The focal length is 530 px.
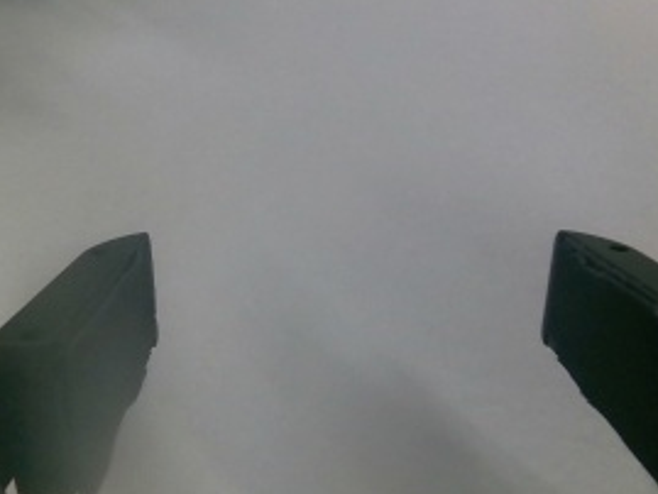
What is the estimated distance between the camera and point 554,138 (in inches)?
7.94

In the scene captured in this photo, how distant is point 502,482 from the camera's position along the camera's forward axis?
0.13m

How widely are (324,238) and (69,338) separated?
117 millimetres

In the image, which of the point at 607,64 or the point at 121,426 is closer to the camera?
the point at 121,426

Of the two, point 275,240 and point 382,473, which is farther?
point 275,240

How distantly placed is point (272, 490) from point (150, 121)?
155 millimetres

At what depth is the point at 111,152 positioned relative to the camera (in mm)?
207

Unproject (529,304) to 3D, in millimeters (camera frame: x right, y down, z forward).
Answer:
(58, 17, 159)

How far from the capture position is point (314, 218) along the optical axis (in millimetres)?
182

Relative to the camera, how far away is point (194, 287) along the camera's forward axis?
167 millimetres

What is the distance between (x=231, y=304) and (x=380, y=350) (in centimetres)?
4.7

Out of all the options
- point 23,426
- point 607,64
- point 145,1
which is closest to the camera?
point 23,426

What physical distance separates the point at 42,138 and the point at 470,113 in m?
0.18

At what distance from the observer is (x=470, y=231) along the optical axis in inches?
6.93

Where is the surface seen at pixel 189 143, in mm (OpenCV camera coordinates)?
(-56, -41, 208)

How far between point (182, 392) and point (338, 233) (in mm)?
70

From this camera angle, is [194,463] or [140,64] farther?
[140,64]

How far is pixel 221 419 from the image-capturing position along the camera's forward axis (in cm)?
14.1

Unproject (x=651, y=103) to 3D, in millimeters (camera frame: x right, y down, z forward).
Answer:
(126, -56, 211)

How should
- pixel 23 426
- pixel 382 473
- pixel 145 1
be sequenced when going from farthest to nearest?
pixel 145 1 → pixel 382 473 → pixel 23 426

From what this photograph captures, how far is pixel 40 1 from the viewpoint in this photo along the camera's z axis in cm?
28.6

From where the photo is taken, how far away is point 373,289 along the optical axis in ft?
0.54

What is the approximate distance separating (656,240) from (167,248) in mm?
157
